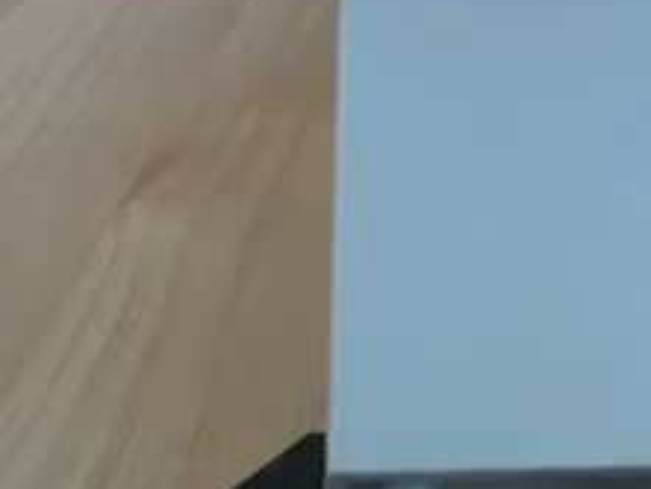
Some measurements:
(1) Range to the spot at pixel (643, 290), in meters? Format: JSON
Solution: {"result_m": 0.086}
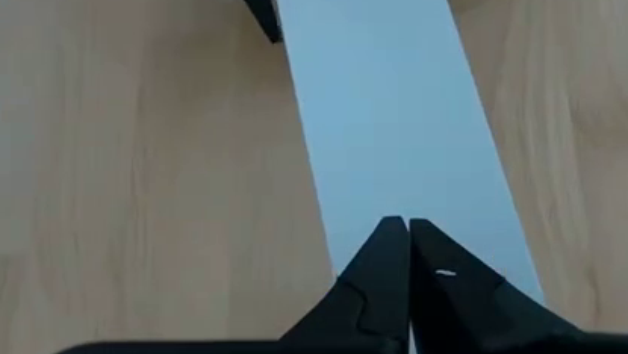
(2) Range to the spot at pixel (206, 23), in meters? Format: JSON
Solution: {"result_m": 0.222}
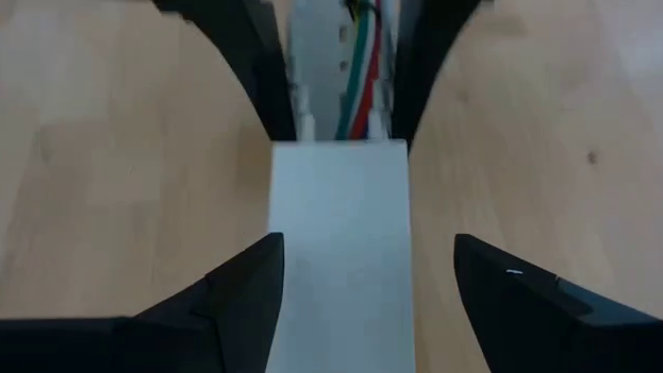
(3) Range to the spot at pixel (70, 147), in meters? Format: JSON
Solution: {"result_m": 0.213}
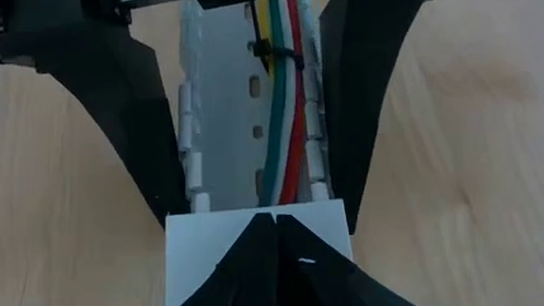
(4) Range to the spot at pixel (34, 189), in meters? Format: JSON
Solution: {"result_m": 0.178}
